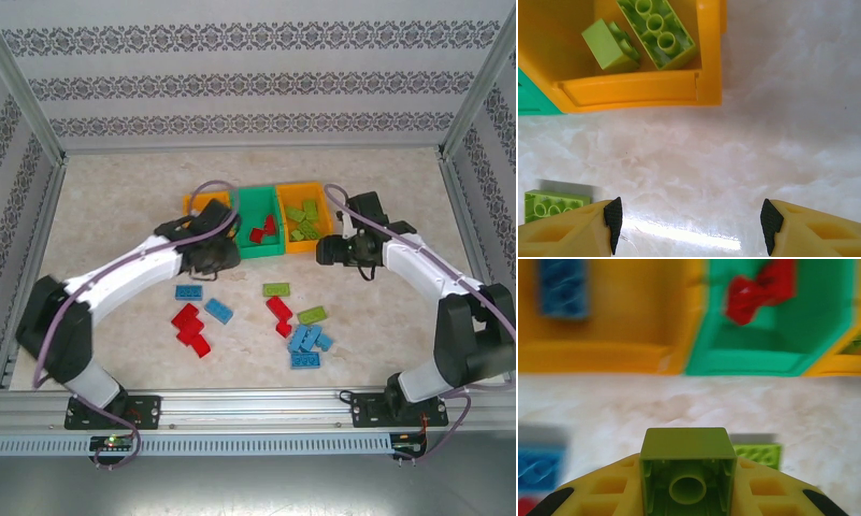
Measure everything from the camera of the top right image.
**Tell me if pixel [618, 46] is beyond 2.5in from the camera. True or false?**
true

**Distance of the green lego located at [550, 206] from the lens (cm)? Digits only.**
19.4

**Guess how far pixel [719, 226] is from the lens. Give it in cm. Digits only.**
17.0

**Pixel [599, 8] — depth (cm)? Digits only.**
18.3

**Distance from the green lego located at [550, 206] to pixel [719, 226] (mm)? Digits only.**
156

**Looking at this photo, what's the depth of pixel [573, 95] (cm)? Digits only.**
14.4

